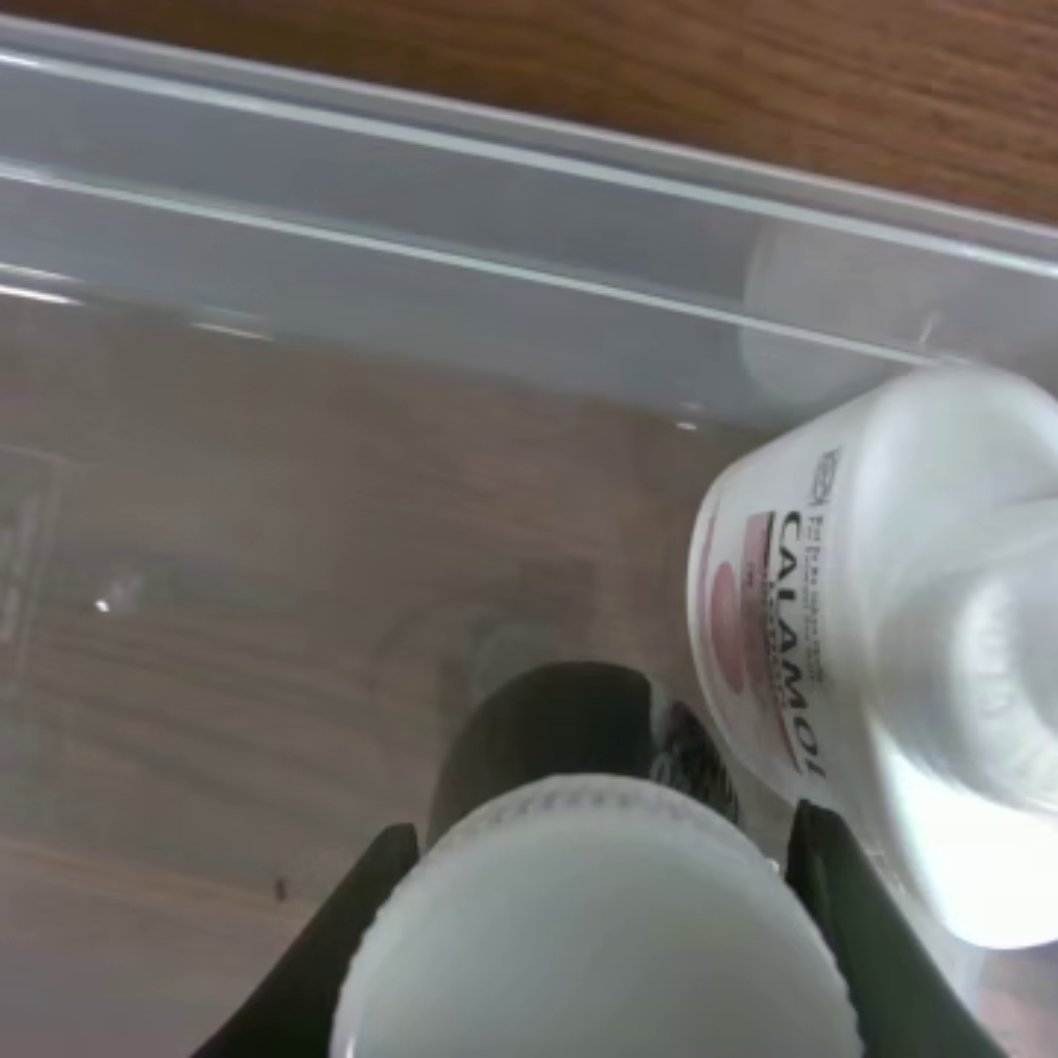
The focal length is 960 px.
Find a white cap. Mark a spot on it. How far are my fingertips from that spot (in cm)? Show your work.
Where the fingertips would meet: at (544, 876), depth: about 9.5 cm
White cap: at (545, 980), depth: about 5.4 cm
Ahead = object depth - fingertip depth = 5.4 - 9.5 = -4.1 cm
Right of the fingertips: about 0.0 cm
Down from the fingertips: about -0.9 cm
Distance = sqrt(ahead^2 + right^2 + down^2) = sqrt((-4.1)^2 + 0.0^2 + (-0.9)^2) = 4.2 cm
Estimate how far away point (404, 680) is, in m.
0.19
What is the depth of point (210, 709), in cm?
19.4
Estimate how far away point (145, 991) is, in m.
0.19
